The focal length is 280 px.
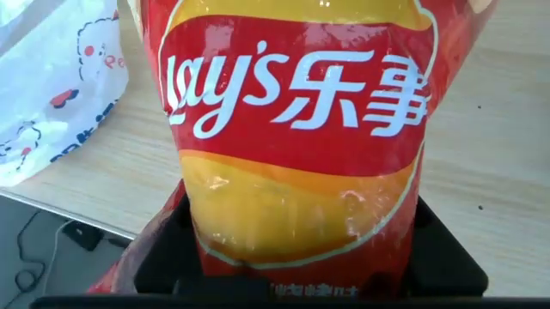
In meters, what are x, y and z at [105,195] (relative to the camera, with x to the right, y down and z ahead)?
(-0.181, 0.041, 0.303)

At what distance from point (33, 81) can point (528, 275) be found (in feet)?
1.482

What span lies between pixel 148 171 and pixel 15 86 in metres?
0.141

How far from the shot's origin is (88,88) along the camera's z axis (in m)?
0.300

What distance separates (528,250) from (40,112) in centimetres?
44.0

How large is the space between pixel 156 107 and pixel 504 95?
0.373 m

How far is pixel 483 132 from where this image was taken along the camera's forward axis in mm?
262

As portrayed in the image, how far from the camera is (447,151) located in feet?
0.853

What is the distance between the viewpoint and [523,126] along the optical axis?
0.847ft

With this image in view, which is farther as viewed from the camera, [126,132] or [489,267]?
[126,132]

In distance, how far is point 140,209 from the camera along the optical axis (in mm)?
288

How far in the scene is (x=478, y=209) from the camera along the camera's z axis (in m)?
0.234

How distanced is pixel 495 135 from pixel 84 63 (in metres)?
0.409

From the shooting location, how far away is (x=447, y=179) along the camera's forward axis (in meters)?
0.249

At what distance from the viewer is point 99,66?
304mm

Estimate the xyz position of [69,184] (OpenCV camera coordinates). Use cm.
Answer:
(-23.1, 3.1, 31.7)

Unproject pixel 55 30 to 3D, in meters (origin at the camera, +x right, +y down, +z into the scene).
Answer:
(-0.210, -0.122, 0.270)

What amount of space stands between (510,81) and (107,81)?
423mm

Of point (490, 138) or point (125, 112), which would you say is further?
point (125, 112)

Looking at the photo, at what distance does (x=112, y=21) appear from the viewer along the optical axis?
0.307m

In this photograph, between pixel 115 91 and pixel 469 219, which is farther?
pixel 115 91
